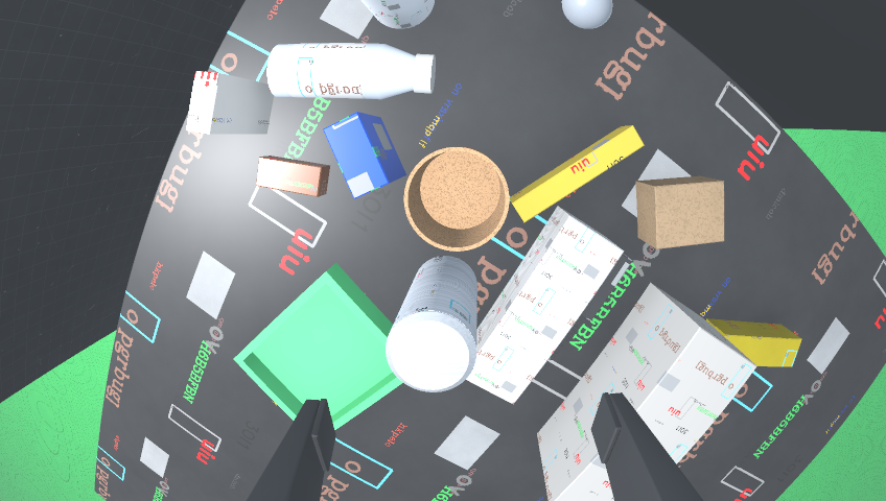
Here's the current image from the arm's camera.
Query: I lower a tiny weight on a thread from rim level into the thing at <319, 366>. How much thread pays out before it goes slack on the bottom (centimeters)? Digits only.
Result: 2.1
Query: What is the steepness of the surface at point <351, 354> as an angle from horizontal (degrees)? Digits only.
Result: 0
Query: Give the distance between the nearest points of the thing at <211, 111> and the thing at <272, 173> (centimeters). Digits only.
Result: 1.9
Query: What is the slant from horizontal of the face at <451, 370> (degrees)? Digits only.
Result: 0
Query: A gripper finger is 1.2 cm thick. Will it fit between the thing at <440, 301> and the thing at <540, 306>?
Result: yep
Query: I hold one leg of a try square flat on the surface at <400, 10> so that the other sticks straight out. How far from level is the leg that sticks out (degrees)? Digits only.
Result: 0
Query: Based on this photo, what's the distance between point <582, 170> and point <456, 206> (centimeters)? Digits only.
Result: 10.3
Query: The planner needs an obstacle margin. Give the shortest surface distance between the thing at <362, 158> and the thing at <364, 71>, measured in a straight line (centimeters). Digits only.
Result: 1.3
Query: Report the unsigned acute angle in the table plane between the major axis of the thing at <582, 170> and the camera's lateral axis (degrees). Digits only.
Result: 34
